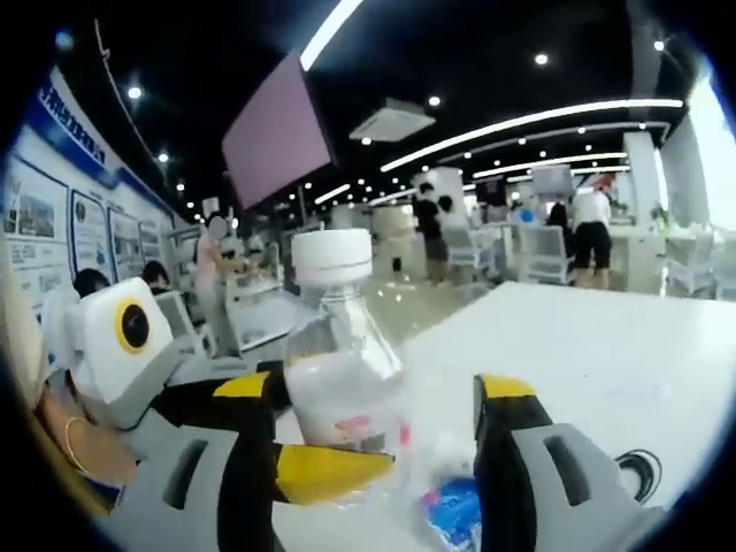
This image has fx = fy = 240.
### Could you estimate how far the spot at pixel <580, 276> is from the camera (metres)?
1.646

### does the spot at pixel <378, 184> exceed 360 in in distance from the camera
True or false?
False.

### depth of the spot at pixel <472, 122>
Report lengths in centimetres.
334.3

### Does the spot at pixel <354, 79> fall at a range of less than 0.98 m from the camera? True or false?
False.

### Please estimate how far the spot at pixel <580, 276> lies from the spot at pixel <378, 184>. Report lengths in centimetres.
435.3

